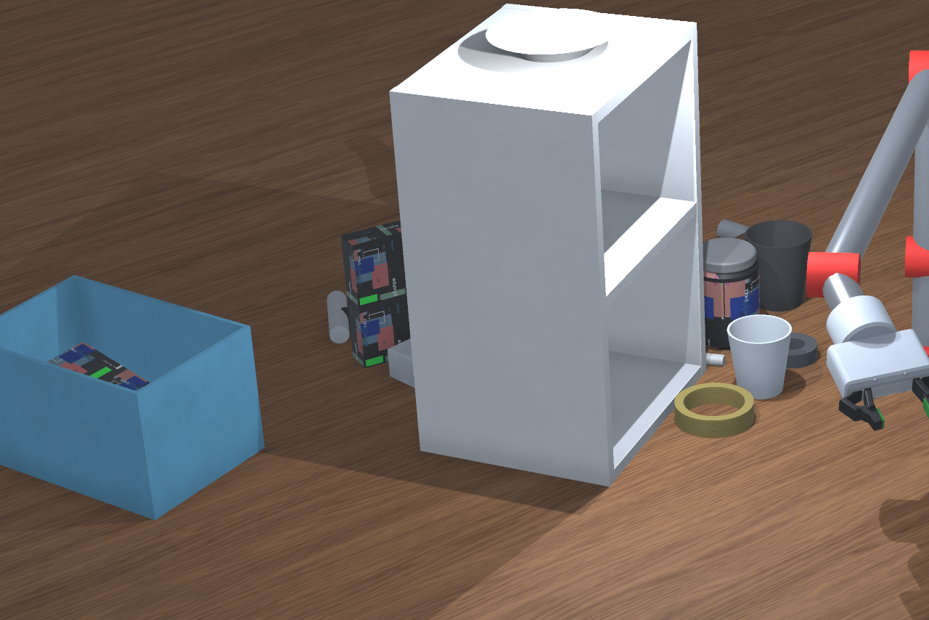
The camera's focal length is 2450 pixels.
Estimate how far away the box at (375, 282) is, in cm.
335.7
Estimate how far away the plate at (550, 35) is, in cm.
288.7
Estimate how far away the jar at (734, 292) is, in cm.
325.2
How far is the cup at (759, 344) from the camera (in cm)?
317.9
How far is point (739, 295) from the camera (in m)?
3.166
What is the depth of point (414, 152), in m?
2.830
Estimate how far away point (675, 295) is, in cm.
310.9
